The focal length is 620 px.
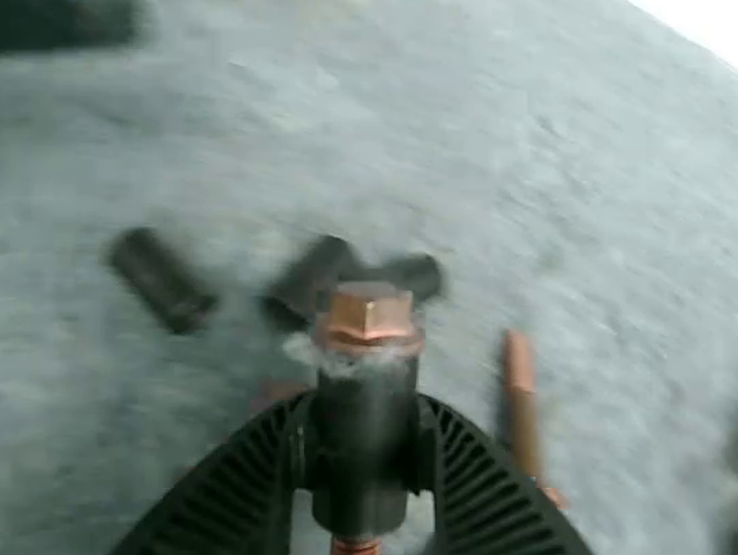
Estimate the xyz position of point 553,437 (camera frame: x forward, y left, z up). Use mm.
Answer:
(205, -62, -54)

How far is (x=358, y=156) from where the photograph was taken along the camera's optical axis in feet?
0.838

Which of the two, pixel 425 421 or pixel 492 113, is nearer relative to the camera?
pixel 425 421

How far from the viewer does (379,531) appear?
4.63 inches

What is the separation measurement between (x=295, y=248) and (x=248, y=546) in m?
0.145

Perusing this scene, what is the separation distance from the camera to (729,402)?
0.232 meters

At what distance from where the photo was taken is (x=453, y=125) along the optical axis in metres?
0.283

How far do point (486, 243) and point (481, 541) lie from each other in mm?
172

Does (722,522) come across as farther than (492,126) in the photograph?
No

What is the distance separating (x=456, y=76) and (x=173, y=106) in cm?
13.7

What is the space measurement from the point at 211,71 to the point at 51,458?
16.4 centimetres

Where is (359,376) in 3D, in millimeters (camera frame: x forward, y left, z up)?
(113, 2, -18)

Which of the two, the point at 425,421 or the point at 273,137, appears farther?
the point at 273,137

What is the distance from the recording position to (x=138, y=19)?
26.7cm

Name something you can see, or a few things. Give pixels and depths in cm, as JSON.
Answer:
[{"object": "copper bolt", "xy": [364, 314], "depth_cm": 11.3}, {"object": "black sleeve", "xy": [359, 414], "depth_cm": 11.4}]

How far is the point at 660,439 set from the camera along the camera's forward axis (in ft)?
0.703

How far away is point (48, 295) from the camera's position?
19.1 centimetres

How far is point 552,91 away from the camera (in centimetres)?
32.0
